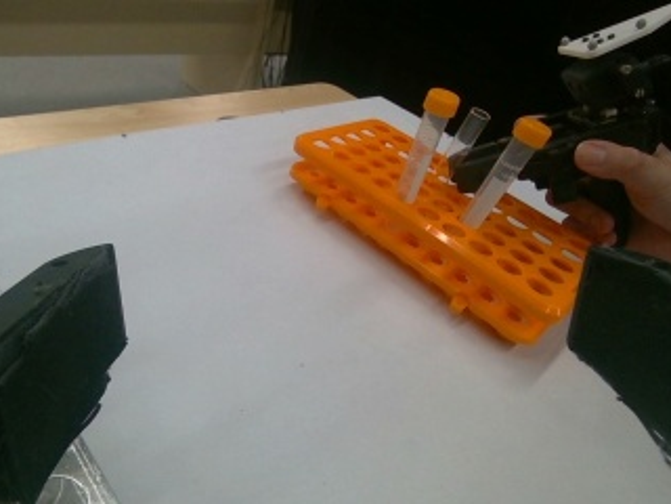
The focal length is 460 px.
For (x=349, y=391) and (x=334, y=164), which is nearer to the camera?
(x=349, y=391)

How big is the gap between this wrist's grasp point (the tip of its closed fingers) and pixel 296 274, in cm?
21.8

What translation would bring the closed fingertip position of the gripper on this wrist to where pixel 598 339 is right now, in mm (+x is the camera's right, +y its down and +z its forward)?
(50, 15, -21)

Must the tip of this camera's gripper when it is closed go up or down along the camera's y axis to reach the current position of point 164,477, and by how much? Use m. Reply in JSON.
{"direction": "down", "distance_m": 0.098}

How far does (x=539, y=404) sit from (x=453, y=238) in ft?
0.389

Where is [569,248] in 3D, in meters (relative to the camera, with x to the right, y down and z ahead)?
(0.178, -0.002, 0.363)

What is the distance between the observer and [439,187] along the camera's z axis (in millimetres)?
388

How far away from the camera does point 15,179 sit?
0.320 meters

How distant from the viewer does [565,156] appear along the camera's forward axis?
32.8 centimetres

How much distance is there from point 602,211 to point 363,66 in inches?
48.79

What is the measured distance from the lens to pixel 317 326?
0.294 metres

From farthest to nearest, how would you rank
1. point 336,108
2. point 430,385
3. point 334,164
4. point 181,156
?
point 336,108 → point 181,156 → point 334,164 → point 430,385

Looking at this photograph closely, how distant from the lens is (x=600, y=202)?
1.197 ft

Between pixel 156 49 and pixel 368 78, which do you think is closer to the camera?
pixel 368 78

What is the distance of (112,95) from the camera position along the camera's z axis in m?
1.940

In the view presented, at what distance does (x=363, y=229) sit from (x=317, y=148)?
0.081m

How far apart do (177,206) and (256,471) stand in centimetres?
21.4

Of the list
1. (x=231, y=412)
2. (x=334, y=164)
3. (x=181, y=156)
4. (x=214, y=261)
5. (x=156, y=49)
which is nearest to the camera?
(x=231, y=412)

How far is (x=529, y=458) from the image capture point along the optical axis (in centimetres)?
26.2

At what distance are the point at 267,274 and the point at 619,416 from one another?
24.8 cm

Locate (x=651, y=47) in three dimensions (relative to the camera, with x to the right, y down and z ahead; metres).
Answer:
(0.619, -0.403, 0.946)

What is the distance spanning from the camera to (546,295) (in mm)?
312

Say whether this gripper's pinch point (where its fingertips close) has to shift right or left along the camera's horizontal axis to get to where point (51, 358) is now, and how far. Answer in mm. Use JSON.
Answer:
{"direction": "left", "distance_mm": 43}

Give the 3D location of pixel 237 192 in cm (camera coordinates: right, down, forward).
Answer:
(-8.4, -5.1, 38.7)

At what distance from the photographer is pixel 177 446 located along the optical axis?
0.684 feet

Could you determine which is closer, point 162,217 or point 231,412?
point 231,412

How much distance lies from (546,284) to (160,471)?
10.16 inches
